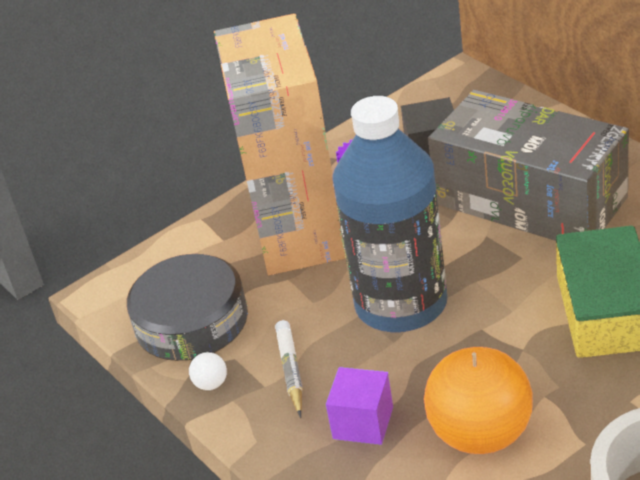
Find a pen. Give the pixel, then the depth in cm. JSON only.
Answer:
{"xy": [290, 364], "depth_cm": 91.4}

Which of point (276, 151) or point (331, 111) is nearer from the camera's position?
point (276, 151)

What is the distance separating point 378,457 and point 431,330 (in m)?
0.120

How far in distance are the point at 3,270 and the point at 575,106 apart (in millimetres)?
1279

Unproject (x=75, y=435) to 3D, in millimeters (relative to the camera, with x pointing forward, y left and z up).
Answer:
(1925, 357, -286)

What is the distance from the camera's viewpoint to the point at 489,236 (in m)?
1.003

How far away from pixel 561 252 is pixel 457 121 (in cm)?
14.9

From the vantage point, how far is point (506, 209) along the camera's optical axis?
0.997m

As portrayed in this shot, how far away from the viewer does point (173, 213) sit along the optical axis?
2.297 m

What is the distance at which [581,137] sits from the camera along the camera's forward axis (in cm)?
97.2

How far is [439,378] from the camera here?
2.695 feet

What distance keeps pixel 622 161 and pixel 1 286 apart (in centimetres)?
145.2

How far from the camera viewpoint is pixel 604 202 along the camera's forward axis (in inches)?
38.35

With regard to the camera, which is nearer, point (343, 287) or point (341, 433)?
point (341, 433)

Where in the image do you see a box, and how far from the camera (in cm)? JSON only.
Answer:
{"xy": [282, 142], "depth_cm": 93.0}

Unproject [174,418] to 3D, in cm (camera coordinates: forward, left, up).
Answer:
(91.0, 10.1, -12.3)

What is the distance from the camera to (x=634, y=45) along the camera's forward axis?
101.2 centimetres

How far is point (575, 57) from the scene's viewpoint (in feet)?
3.532
